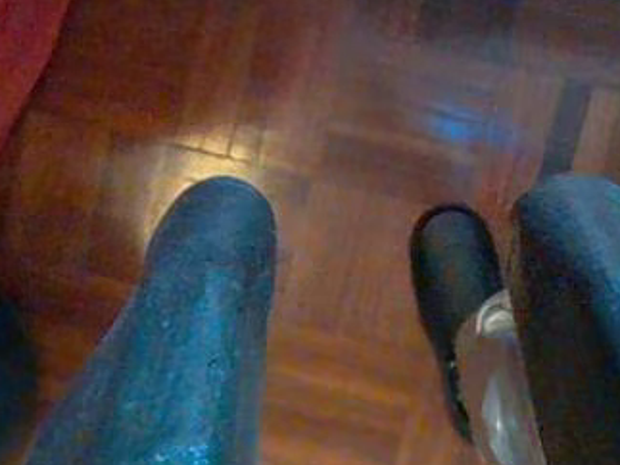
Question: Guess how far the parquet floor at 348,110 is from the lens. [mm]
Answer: About 660 millimeters.

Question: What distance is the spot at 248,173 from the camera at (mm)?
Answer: That's 675 millimeters.

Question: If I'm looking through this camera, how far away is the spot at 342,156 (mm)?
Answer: The depth is 669 millimeters.

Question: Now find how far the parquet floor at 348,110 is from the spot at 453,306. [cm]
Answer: Just about 19.1 centimeters.

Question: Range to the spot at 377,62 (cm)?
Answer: Maybe 64.6 centimeters.

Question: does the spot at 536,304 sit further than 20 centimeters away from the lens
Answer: no

